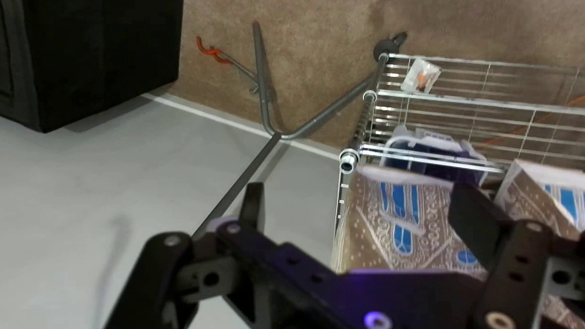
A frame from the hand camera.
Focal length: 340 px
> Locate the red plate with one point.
not in frame
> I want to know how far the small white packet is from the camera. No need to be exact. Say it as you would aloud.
one hundred twelve centimetres
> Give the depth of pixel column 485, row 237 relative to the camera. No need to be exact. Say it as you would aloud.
thirteen centimetres
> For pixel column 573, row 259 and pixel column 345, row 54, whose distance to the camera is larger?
pixel column 345, row 54
